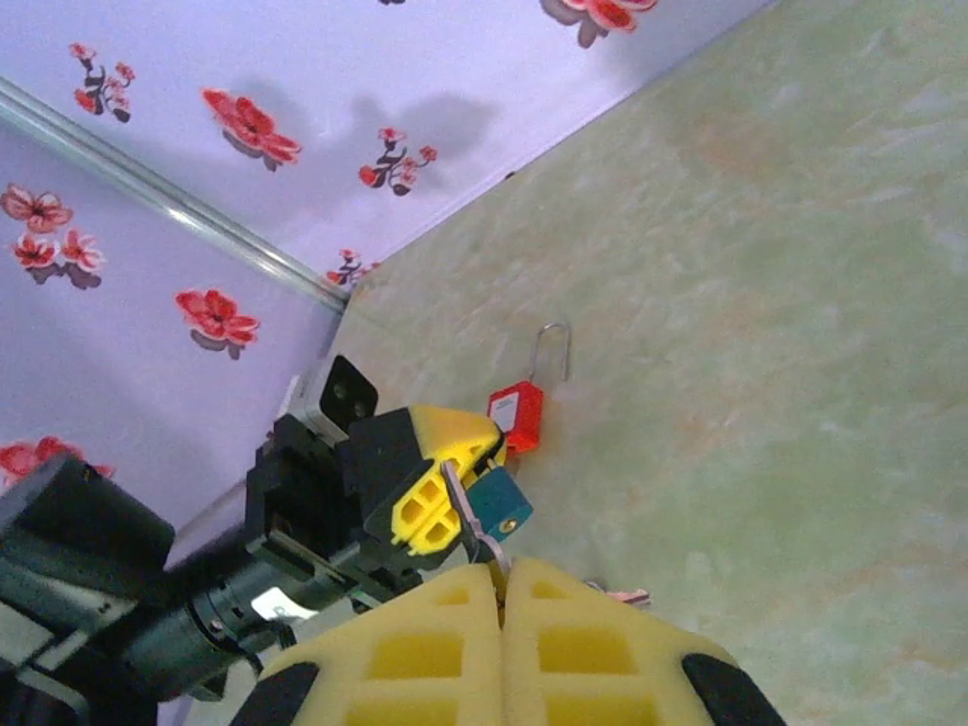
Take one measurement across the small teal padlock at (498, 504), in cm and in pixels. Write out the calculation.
True size ≈ 2.6 cm
Opposite edges: (479, 479), (516, 529)
Size in the image = √((516 - 479)² + (529 - 479)²) = 62 px
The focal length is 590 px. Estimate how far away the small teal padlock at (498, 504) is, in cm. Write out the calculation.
Distance = focal length · true size / size in the image = 590 · 2.6 / 62 = 24.7 cm
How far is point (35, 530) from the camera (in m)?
0.219
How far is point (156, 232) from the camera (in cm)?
80.3
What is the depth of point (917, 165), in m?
0.293
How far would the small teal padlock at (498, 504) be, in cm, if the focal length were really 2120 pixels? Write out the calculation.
Distance = focal length · true size / size in the image = 2120 · 2.6 / 62 = 88.9 cm
